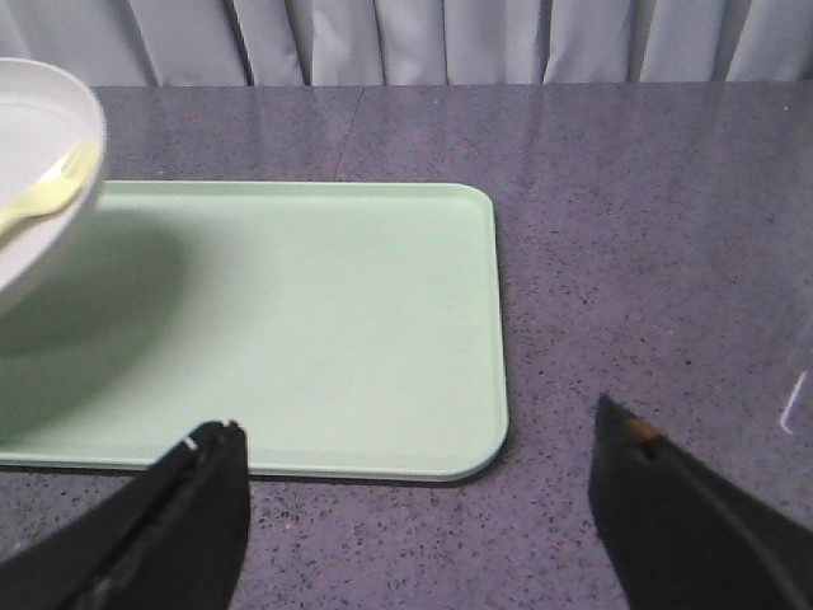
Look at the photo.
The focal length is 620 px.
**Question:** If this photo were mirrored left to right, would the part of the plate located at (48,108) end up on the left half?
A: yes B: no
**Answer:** B

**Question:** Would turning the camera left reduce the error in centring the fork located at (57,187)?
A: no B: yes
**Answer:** B

